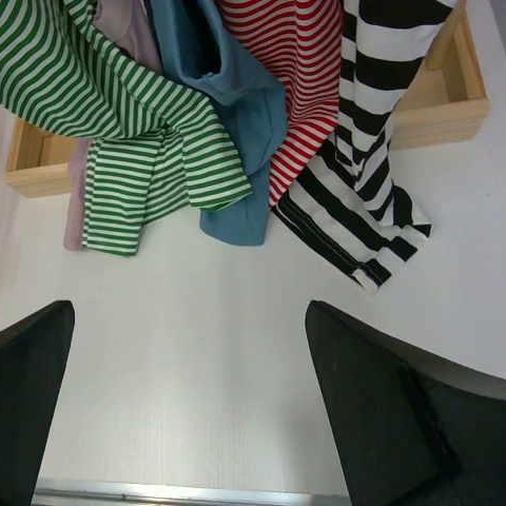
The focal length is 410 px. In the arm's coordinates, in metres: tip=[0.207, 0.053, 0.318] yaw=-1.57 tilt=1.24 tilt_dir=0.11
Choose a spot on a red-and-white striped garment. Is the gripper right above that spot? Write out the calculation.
Red-and-white striped garment: pixel (292, 36)
Going straight down, the gripper lands at: (280, 374)
Offset right in the picture ≈ 0.049 m
Offset up in the picture ≈ 0.237 m
Picture right, in the arm's axes = (cos(yaw), sin(yaw)) = (cos(-1.57), sin(-1.57)) = (0.001, -1.000)
Picture up, in the arm's axes = (-sin(yaw), cos(yaw)) = (1.000, 0.001)
Move = offset right * picture right + offset up * picture up = 0.049 * (0.001, -1.000) + 0.237 * (1.000, 0.001) = (0.237, -0.049) m
New position = tip + move = (0.207, 0.053) + (0.237, -0.049) = (0.444, 0.004) m
Length of the move = sqrt(0.237^2 + (-0.049)^2) = 0.242 m
Lined up (within 0.02 m)? 0.242 >= 0.02, so no
